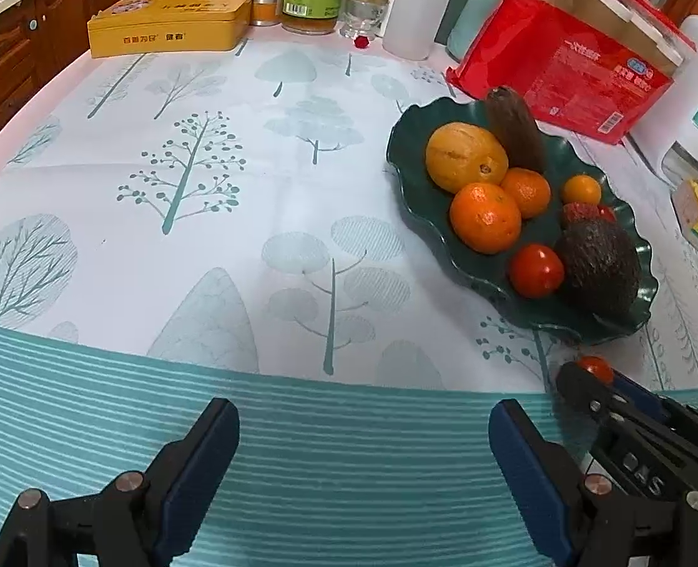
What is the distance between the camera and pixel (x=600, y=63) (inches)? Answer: 11.8 in
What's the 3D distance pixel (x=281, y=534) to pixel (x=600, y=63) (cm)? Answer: 48.6 cm
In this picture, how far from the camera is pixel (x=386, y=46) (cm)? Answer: 40.1 cm
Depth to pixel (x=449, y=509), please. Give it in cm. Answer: 14.8 cm
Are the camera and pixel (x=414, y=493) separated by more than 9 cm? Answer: Yes
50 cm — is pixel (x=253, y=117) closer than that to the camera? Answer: Yes
